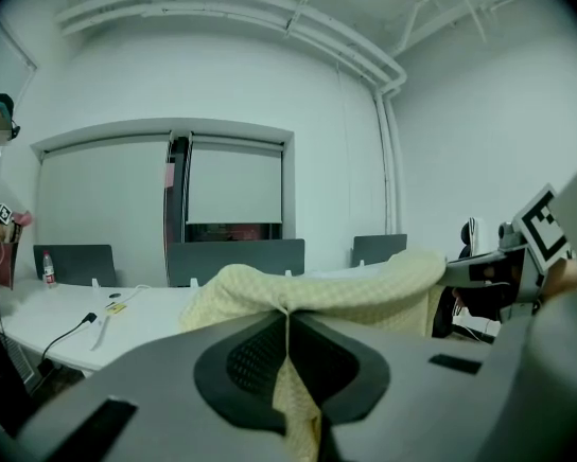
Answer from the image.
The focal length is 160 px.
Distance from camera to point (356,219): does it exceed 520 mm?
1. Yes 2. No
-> 1.
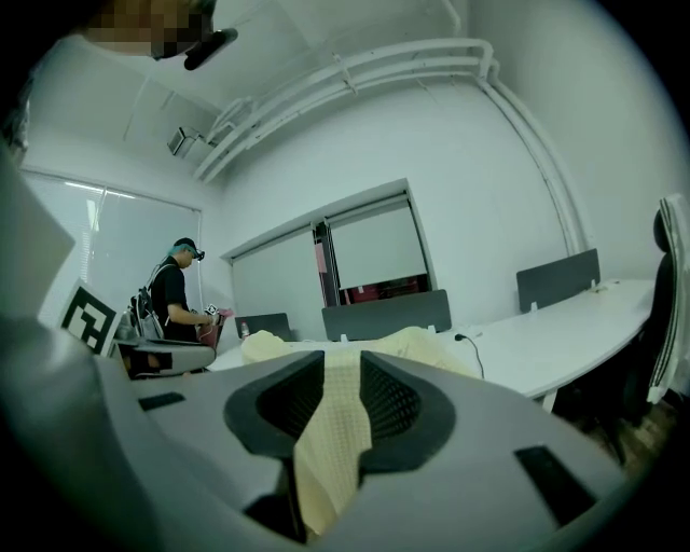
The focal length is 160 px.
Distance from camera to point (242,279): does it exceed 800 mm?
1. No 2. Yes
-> 2.
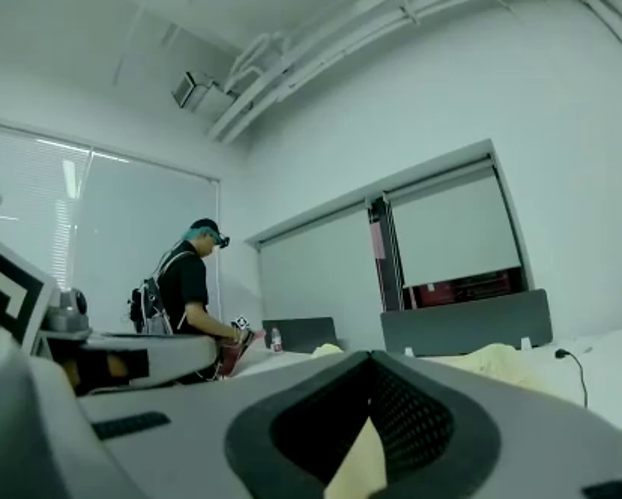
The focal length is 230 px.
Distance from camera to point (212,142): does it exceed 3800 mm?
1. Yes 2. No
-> 2.
